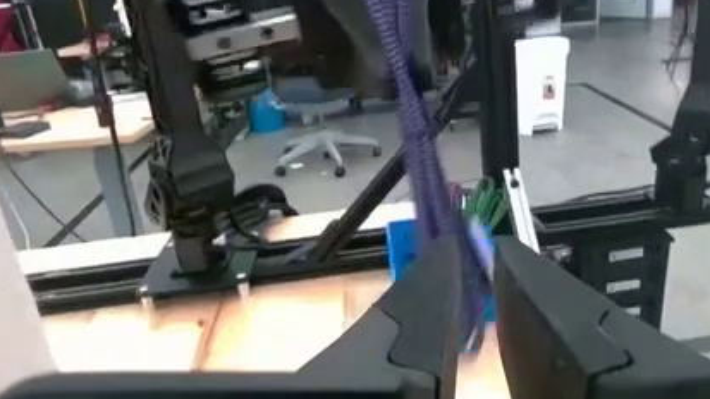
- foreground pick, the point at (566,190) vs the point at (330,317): the point at (330,317)
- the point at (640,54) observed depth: 196.0 inches
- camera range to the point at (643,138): 143.7 inches
